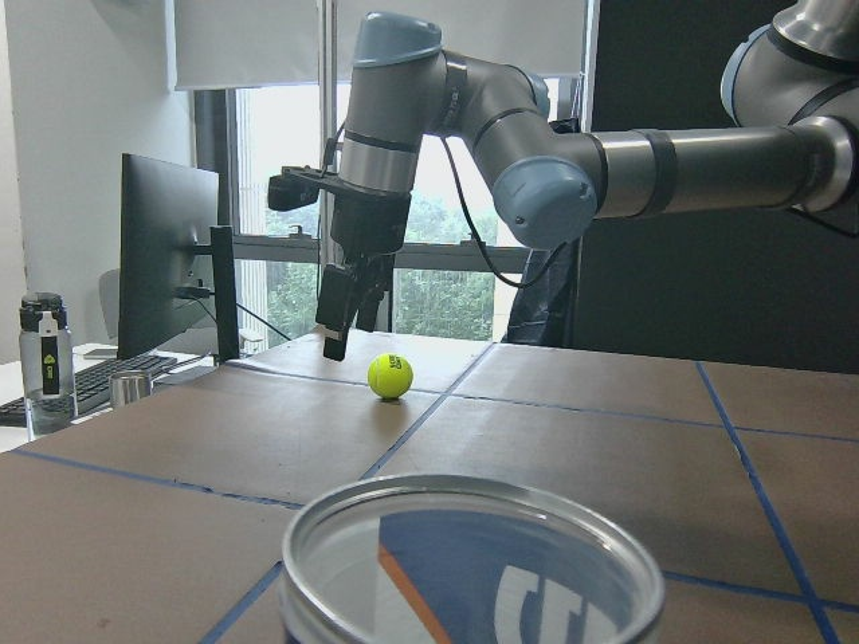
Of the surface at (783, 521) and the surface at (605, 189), the surface at (783, 521) is lower.
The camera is 28.3 centimetres above the table.
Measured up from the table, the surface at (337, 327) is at 16.0 centimetres.
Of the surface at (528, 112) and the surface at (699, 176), the surface at (699, 176) is lower.
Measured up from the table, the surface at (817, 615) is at 0.0 centimetres.
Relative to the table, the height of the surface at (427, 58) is 40.3 centimetres.
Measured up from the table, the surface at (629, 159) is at 32.5 centimetres.
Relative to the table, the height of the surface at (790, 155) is 33.4 centimetres.
